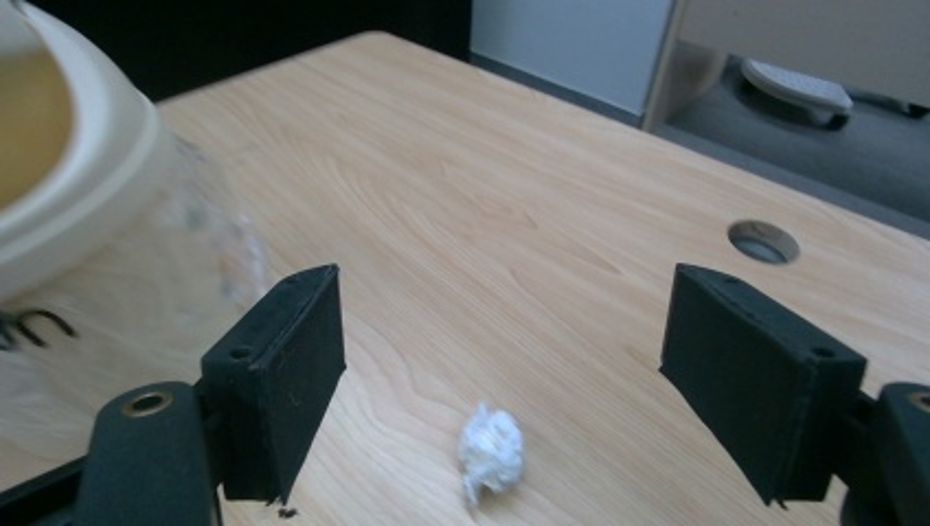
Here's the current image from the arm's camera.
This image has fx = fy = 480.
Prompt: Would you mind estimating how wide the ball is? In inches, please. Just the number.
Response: 1.2

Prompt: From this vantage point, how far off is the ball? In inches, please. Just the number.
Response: 8.6

